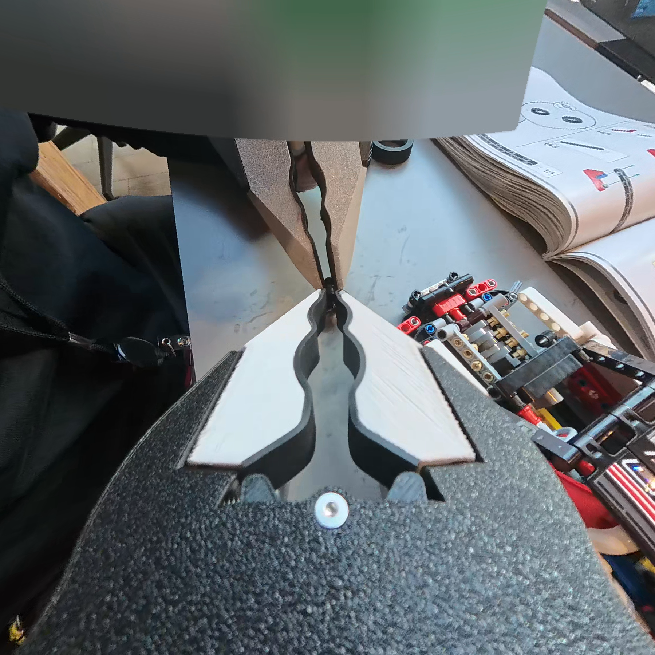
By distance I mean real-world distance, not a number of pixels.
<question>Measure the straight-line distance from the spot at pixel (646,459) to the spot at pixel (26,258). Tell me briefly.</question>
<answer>approx 33.0 centimeters</answer>
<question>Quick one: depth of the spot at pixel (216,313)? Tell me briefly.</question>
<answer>About 21.7 centimeters from the camera.</answer>
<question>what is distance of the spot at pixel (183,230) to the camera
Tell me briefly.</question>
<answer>Depth: 25.0 centimeters.</answer>
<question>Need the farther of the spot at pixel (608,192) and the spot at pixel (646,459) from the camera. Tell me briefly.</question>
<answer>Farther: the spot at pixel (608,192)</answer>
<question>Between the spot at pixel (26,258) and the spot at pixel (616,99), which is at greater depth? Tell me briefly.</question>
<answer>The spot at pixel (616,99), by depth.</answer>
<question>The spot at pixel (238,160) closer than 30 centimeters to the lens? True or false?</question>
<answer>True</answer>
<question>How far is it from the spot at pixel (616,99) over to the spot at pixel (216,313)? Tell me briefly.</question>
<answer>Somewhere around 52.1 centimeters.</answer>
